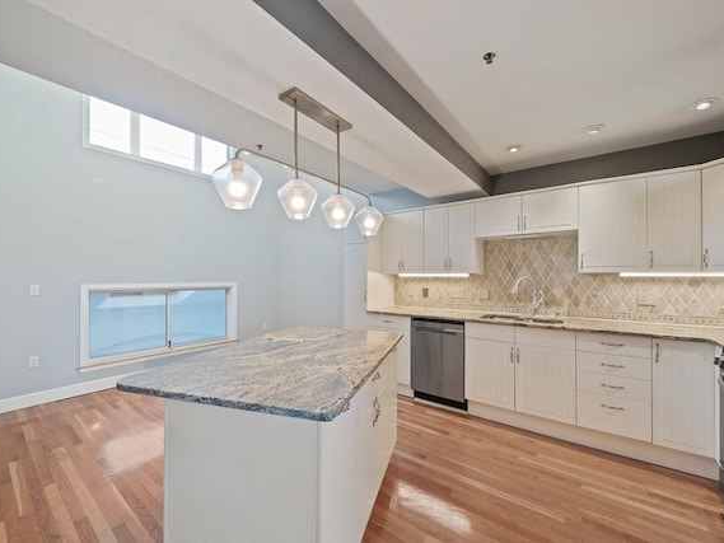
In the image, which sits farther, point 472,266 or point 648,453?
point 472,266

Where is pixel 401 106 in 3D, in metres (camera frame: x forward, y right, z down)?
(2.06, 0.26, -1.07)

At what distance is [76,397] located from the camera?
3.74 m

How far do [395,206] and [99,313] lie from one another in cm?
409

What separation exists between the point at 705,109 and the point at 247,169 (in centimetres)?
319

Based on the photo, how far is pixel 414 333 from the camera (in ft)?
11.8

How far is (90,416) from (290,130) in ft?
11.2

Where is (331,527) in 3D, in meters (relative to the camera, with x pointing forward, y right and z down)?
(1.23, -0.12, 0.99)

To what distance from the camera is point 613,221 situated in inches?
109

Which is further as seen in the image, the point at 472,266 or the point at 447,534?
the point at 472,266

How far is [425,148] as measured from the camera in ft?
8.01

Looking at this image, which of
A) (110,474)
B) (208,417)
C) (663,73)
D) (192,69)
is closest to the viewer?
(208,417)

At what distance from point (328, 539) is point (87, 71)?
8.20 ft

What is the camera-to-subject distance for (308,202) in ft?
6.02

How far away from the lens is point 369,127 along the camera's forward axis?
2.15 metres

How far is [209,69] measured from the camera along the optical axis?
156 centimetres

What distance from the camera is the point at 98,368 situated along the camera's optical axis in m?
3.98

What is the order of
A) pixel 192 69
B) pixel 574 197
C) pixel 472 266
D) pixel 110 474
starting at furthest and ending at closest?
pixel 472 266 → pixel 574 197 → pixel 110 474 → pixel 192 69

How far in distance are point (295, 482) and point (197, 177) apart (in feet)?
16.1

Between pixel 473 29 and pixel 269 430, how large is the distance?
2.04 metres

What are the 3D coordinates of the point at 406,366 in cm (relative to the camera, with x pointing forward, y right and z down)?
(365, 51, 110)

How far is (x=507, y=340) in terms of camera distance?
9.88 feet

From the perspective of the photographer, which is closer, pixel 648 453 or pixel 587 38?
pixel 587 38
